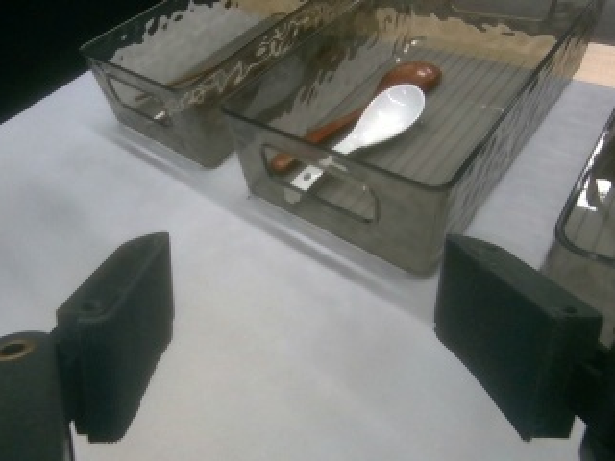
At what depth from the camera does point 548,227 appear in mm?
268

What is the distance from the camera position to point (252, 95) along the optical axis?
28.4 centimetres

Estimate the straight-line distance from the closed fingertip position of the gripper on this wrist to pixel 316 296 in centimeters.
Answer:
14.7

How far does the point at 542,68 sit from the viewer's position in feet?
0.809

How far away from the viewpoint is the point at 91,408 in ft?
0.209

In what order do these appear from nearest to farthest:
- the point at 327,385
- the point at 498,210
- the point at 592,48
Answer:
the point at 327,385 < the point at 498,210 < the point at 592,48

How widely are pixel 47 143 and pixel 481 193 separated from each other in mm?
402

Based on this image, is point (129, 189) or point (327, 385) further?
point (129, 189)

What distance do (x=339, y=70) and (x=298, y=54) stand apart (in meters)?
0.057

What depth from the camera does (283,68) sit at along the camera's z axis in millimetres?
303

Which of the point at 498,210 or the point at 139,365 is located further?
the point at 498,210

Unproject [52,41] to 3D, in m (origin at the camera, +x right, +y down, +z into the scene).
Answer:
(-0.385, -0.287, 0.594)

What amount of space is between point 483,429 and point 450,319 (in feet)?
0.445

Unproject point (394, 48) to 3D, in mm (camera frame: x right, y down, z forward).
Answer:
(84, -177, 417)

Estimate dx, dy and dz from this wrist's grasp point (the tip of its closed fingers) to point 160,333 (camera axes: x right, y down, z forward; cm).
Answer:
(-2.8, 1.5, -2.8)

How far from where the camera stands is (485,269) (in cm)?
8.5

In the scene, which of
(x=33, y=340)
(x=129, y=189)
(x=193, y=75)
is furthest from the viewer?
(x=193, y=75)

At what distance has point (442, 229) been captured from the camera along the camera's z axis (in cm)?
22.5

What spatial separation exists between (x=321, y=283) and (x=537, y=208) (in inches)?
5.68

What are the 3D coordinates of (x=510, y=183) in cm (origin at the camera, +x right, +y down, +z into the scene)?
(13.5, -3.2, 29.4)

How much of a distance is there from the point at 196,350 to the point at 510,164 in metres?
0.241

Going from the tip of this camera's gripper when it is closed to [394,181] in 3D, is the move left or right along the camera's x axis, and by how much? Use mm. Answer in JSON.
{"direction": "right", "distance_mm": 44}

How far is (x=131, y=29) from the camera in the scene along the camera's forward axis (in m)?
0.384

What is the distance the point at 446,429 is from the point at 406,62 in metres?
0.325

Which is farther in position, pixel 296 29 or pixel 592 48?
pixel 592 48

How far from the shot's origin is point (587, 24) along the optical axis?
30.6 cm

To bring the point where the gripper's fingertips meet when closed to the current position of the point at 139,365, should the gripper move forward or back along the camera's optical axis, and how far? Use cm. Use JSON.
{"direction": "back", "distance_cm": 3.9}
